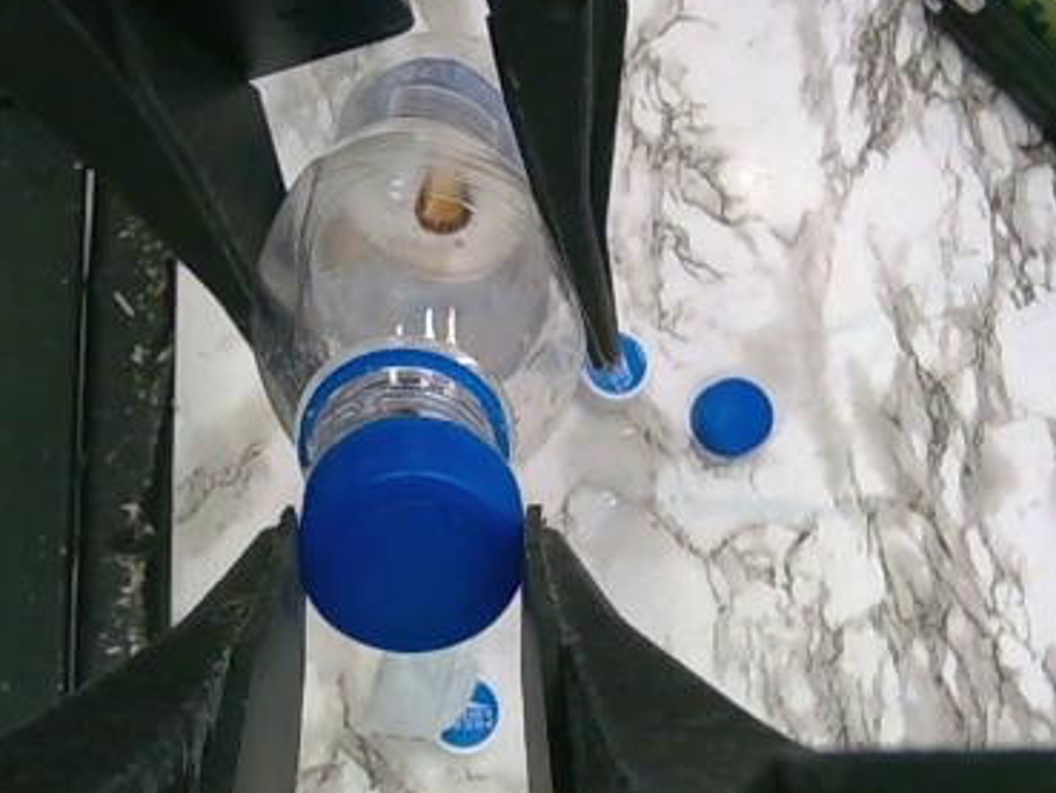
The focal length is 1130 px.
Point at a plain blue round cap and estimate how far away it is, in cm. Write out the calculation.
Location: (413, 511)
Edge pixels: (412, 419), (412, 651)
Size in pixels = 651 - 419 = 232 px
Physical size: about 3.0 cm
Distance from the camera = focal length * physical size / size in pixels = 1130 * 3.0 / 232 = 14.6 cm
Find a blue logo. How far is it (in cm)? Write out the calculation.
Location: (476, 725)
Edge pixels: (457, 751), (495, 694)
Size in pixels = sqrt((495 - 457)^2 + (751 - 694)^2) = 69 px
Physical size: about 2.4 cm
Distance from the camera = focal length * physical size / size in pixels = 1130 * 2.4 / 69 = 39.3 cm
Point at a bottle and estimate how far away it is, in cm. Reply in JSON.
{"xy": [419, 333], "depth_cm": 17.9}
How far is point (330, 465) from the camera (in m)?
0.145
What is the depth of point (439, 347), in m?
0.166
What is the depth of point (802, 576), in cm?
43.8
